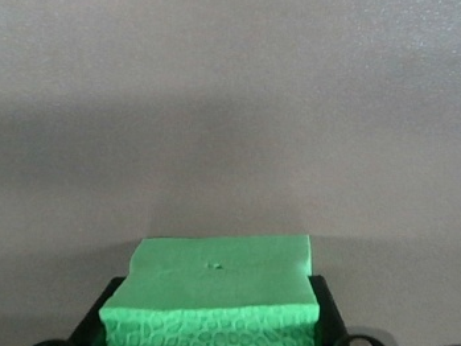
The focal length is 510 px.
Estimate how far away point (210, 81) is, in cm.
18.1
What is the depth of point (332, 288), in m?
0.185
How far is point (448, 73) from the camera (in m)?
0.177
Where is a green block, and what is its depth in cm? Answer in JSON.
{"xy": [212, 318], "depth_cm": 12.9}
